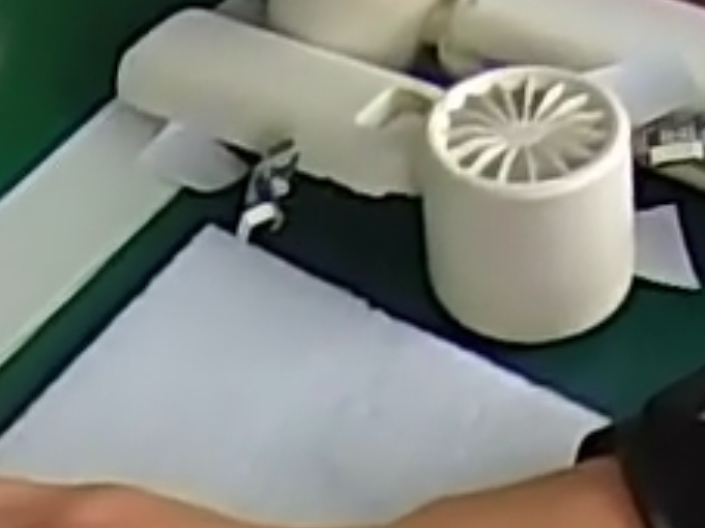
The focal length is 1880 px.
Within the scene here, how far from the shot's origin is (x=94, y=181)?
55.1 cm

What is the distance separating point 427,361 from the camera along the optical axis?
495 millimetres

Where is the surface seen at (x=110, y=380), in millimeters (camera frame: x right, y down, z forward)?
(-63, 30, 489)

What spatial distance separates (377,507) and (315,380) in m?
0.041

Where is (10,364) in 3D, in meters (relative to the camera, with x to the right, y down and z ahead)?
(-0.091, 0.027, 0.501)

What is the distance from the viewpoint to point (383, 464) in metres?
0.478

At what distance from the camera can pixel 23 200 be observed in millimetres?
540

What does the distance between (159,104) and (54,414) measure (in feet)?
0.379

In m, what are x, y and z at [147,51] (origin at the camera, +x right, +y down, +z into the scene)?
(-0.062, -0.065, 0.567)

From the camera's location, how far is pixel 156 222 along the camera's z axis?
0.538m

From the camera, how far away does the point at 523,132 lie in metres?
0.487

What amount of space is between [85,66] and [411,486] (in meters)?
0.269

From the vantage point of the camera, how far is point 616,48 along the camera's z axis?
530 millimetres

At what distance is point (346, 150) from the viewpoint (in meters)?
0.519

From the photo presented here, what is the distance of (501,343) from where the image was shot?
0.502 metres

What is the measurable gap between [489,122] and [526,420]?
0.078m

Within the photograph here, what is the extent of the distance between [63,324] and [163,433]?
0.156ft
